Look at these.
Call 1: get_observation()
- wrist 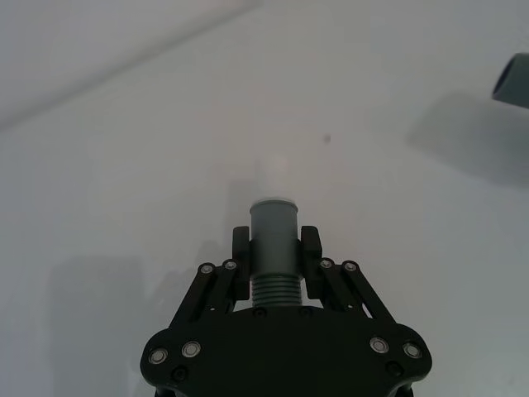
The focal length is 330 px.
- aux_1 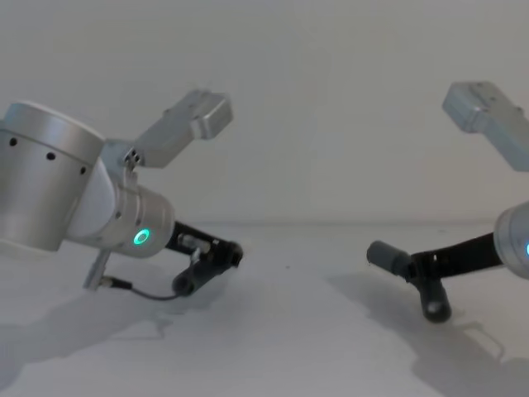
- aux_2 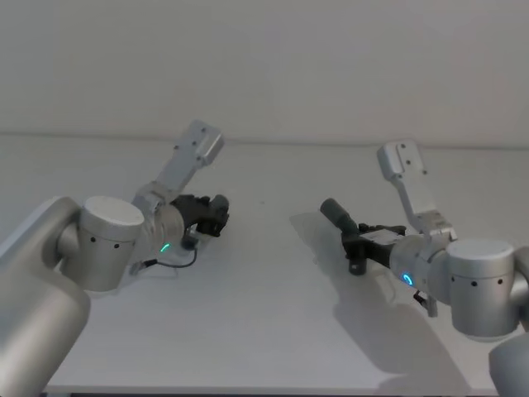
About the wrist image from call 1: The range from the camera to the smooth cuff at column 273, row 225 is 166 mm.
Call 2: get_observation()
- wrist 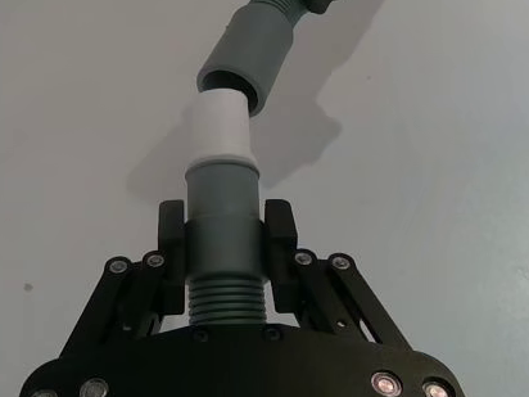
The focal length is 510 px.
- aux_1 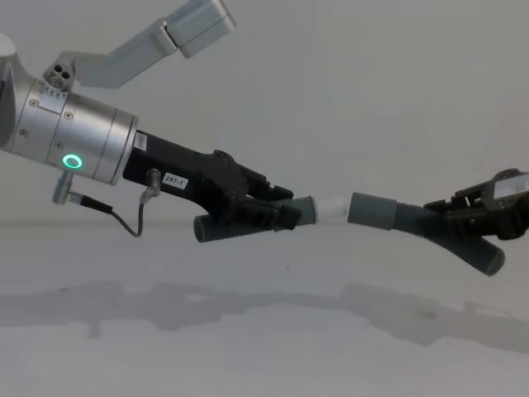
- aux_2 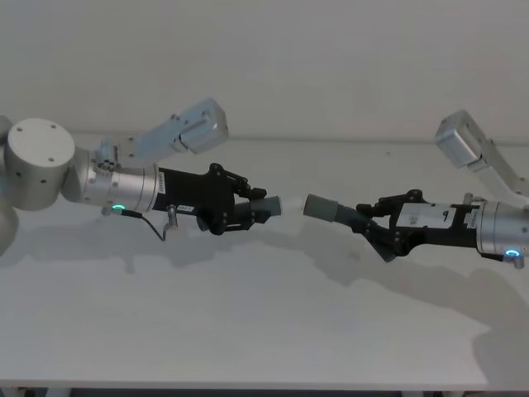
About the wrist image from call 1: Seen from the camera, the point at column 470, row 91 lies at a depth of 275 mm.
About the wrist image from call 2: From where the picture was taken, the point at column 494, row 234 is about 293 mm away.
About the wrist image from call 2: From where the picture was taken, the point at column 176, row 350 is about 113 mm away.
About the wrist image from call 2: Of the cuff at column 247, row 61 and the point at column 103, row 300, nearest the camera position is the point at column 103, row 300.
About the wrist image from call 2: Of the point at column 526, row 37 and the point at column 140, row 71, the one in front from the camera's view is the point at column 526, row 37.
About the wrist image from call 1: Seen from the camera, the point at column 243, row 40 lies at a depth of 337 mm.
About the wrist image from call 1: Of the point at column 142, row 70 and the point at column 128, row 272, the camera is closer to the point at column 128, row 272.
